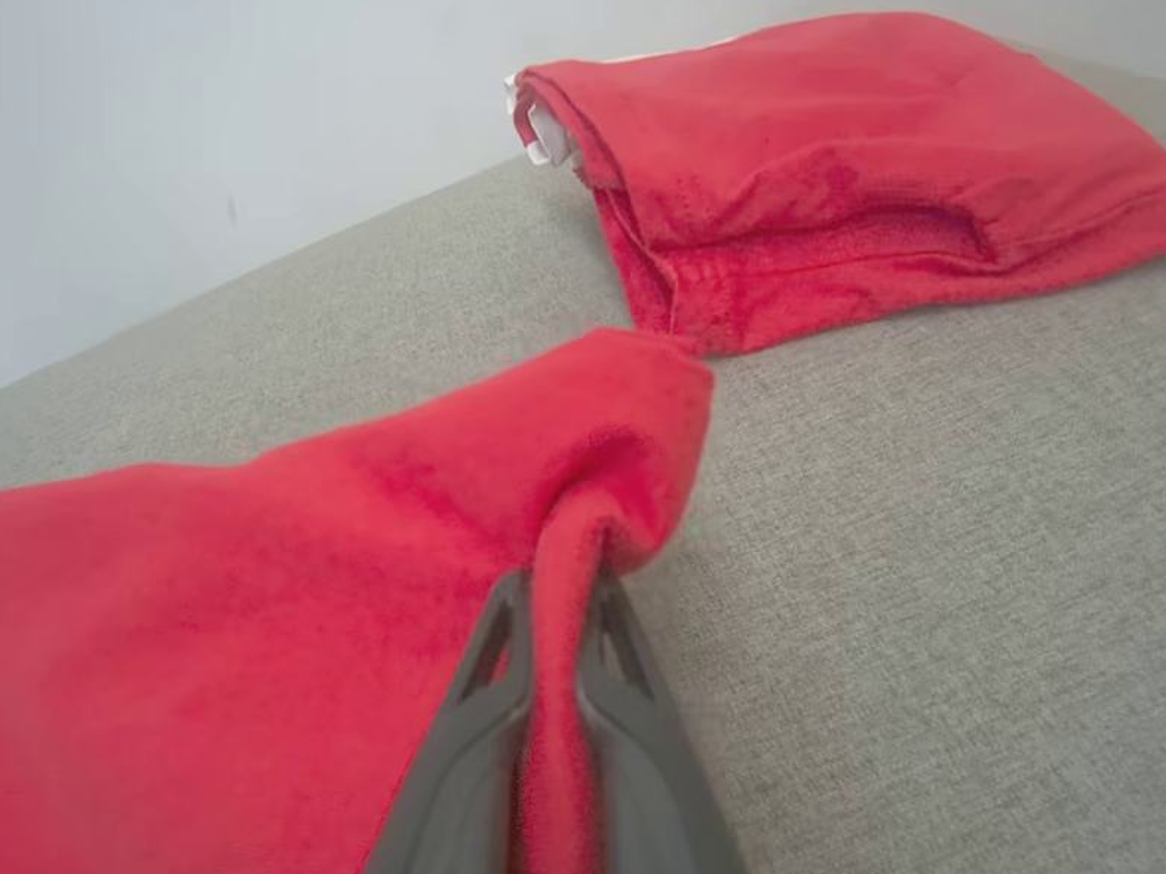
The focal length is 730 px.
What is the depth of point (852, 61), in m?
0.222
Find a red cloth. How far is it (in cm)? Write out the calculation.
Position in the image: (850, 169)
Endpoints: (601, 215), (1137, 127)
Size in the image = √((1137 - 601)² + (215 - 127)²) = 543 px
Real size ≈ 14.1 cm
Depth = focal length · real size / size in the image = 730 · 14.1 / 543 = 19.0 cm
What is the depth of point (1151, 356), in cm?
16.7
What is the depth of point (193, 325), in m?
0.306
